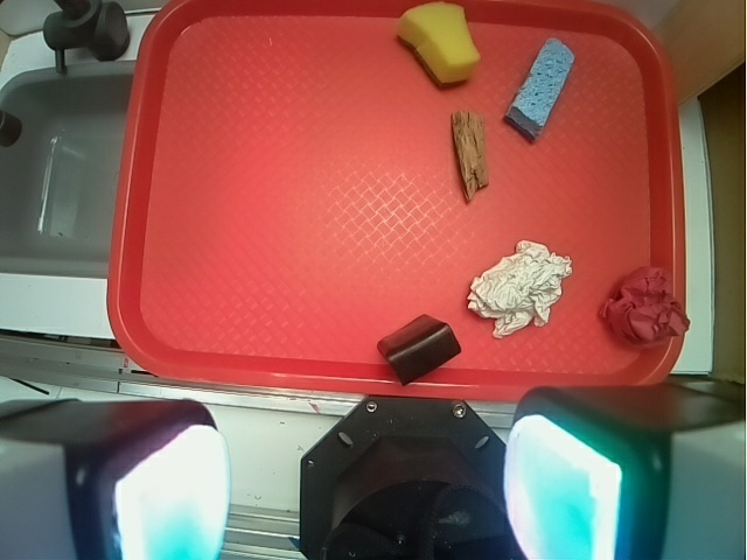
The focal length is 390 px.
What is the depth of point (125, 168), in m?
0.279
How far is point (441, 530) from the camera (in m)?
0.189
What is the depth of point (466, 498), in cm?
18.9
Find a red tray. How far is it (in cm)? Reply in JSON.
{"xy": [234, 233], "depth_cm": 28.6}
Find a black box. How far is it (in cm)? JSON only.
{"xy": [418, 349], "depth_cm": 22.9}
